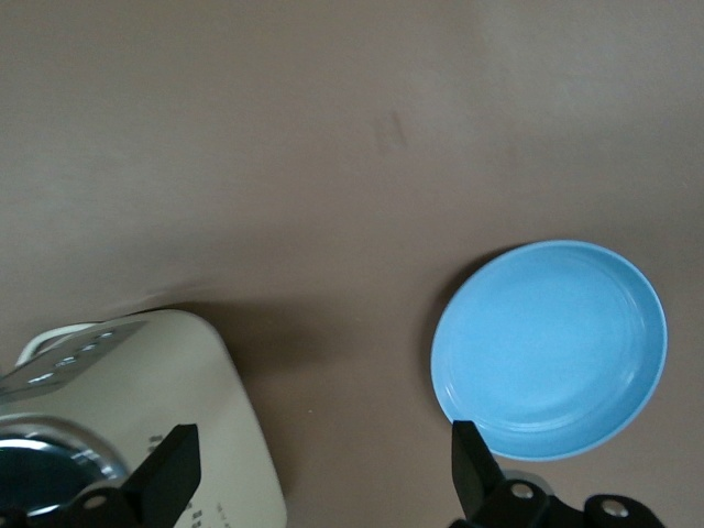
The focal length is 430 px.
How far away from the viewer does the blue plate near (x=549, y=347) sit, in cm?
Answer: 37.3
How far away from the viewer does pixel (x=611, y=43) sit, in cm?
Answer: 32.3
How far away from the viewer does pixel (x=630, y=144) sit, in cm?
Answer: 34.1
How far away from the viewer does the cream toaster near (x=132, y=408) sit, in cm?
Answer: 22.7
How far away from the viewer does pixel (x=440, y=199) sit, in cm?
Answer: 34.7
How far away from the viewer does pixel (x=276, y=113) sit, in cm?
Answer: 32.9
